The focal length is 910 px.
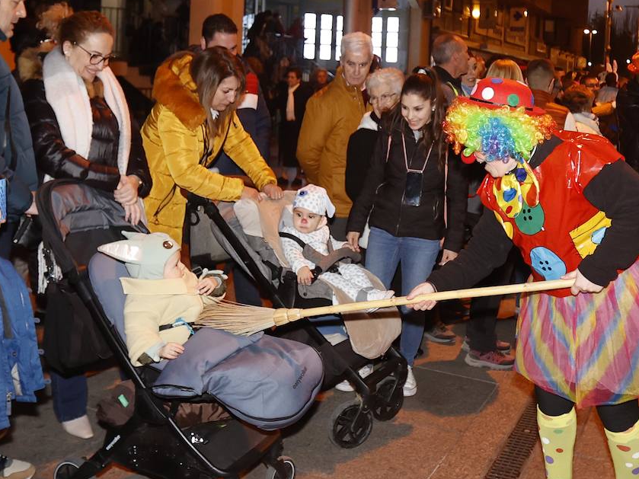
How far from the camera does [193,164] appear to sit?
16.0ft

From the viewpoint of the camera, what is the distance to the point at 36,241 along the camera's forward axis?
182 inches

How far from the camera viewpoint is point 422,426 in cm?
497

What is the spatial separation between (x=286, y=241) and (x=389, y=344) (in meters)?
0.82

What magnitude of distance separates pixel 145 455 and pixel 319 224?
1734 mm

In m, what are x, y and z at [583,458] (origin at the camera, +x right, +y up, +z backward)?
(1.34, -1.11, -4.57)

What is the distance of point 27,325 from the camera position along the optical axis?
3.85 metres

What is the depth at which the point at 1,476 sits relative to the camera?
158 inches

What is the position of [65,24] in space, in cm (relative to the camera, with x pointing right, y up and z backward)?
(-131, 111, -469)

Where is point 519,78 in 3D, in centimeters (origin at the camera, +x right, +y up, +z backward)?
(135, 108, -606)

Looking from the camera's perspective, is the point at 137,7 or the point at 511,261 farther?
the point at 137,7

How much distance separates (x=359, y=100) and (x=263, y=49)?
8.97 metres

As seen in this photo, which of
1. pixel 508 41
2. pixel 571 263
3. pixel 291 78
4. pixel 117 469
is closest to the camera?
pixel 571 263

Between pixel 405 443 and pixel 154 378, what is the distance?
159 centimetres

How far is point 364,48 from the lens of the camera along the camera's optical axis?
6.03 metres

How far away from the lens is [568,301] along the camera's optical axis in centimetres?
343

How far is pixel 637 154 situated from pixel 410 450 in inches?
151

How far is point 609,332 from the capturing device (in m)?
3.35

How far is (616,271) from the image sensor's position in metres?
3.19

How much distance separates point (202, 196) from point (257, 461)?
166 centimetres

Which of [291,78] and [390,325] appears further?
[291,78]

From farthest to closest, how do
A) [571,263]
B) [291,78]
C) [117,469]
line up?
[291,78]
[117,469]
[571,263]

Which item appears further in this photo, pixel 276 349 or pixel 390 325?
pixel 390 325
